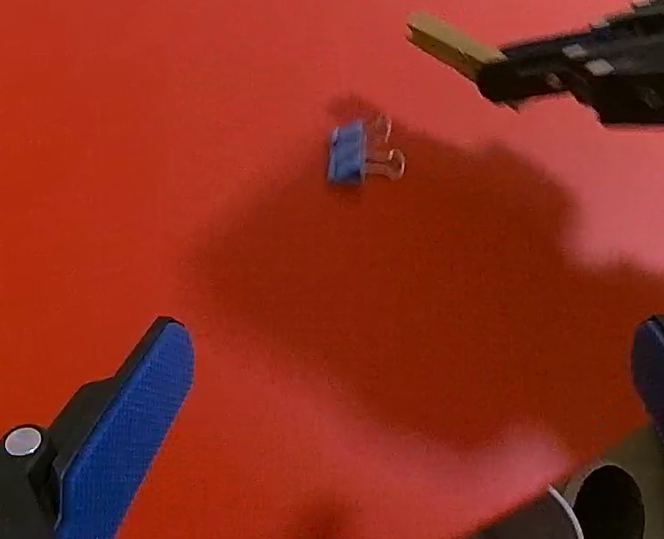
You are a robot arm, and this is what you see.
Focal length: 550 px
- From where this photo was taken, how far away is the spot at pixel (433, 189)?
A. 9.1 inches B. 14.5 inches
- A
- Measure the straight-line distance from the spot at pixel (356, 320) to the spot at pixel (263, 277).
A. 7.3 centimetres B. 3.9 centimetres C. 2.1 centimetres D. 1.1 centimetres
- B
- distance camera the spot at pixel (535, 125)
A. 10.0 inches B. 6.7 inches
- A
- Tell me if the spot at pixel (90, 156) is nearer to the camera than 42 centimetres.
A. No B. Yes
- B
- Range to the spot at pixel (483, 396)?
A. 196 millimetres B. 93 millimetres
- A
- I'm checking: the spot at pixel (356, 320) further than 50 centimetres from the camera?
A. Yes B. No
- B
